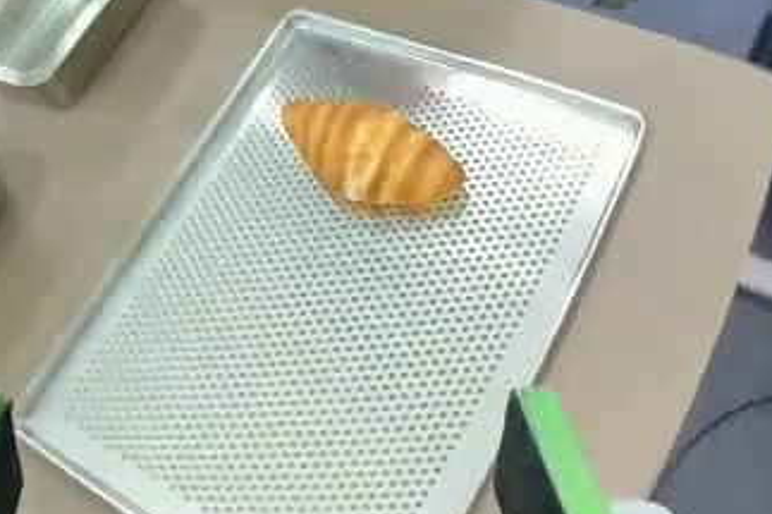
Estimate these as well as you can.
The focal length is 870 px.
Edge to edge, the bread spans 7.3 cm.
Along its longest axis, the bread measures 12.2 cm.
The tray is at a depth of 55.9 cm.
